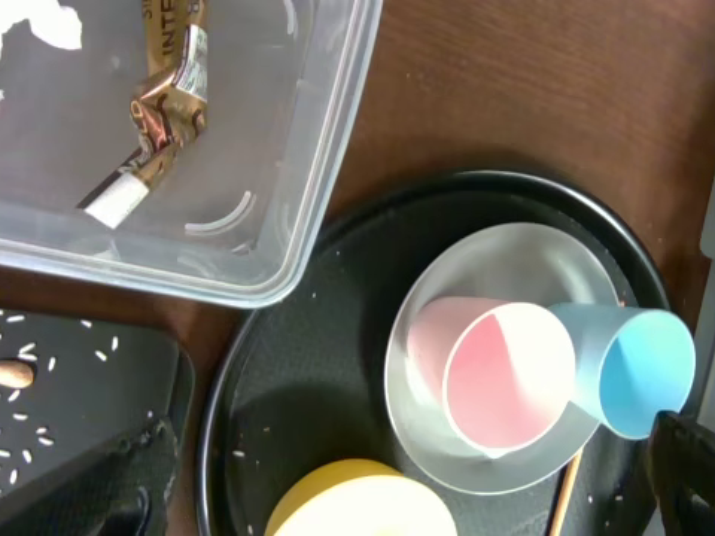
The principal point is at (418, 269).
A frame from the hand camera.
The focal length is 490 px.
Q: Estimate the offset from the camera to the pink cup in millimetres, expressed along x right, y down, z forward.
A: (49, 51, 256)
